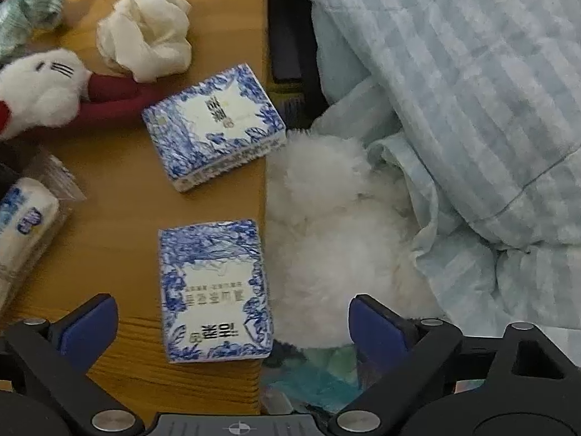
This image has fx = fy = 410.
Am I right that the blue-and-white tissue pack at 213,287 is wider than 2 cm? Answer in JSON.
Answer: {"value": true}
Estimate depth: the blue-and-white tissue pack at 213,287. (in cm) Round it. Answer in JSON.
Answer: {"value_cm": 18}
